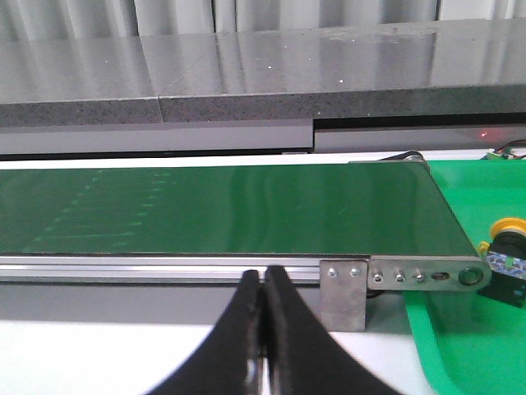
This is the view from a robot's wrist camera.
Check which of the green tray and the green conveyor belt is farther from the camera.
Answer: the green conveyor belt
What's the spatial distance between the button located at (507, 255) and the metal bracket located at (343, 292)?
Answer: roughly 146 millimeters
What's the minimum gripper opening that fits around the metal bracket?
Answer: roughly 33 millimeters
